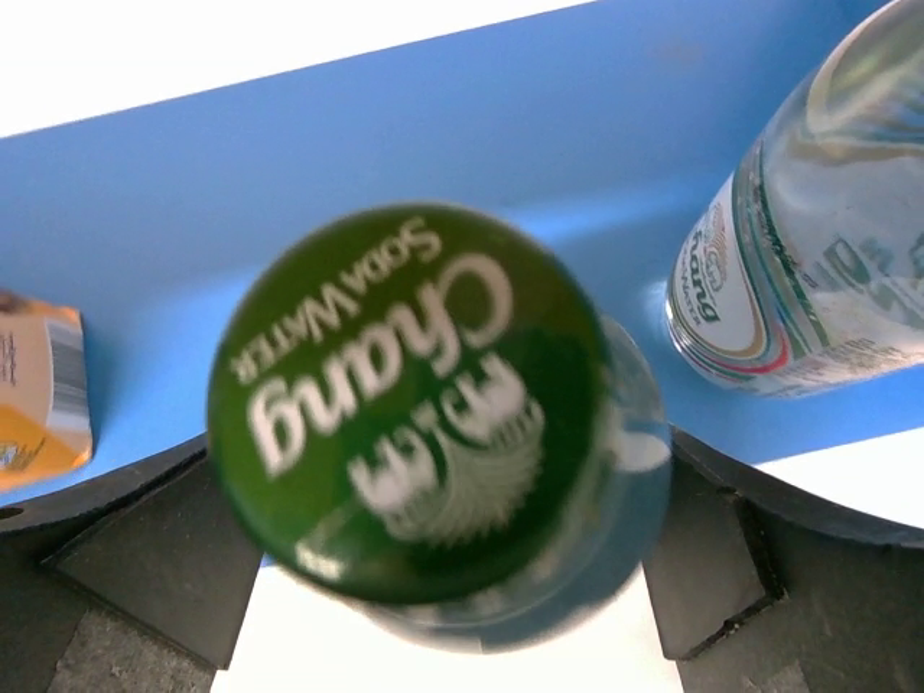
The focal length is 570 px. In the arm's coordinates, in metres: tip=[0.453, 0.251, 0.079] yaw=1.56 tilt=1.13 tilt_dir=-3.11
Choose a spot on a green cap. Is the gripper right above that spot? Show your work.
Green cap: pixel (412, 406)
Spot straight below the gripper: (453, 414)
Offset right in the picture ≈ 0.008 m (measured in the arm's xy plane; from this camera angle, the point appears left of the landing spot)
Offset up in the picture ≈ -0.011 m
Picture right, in the arm's axes = (cos(yaw), sin(yaw)) = (cos(1.56), sin(1.56)) = (0.011, 1.000)
Picture up, in the arm's axes = (-sin(yaw), cos(yaw)) = (-1.000, 0.011)
Move = offset right × picture right + offset up × picture up = 0.008 × (0.011, 1.000) + (-0.011) × (-1.000, 0.011) = (0.011, 0.008) m
Goal = tip + move = (0.453, 0.251) + (0.011, 0.008) = (0.464, 0.259) m
Distance to move = √(0.011² + 0.008²) = 0.014 m
Lined up (within 0.02 m)? 0.014 < 0.02, so yes
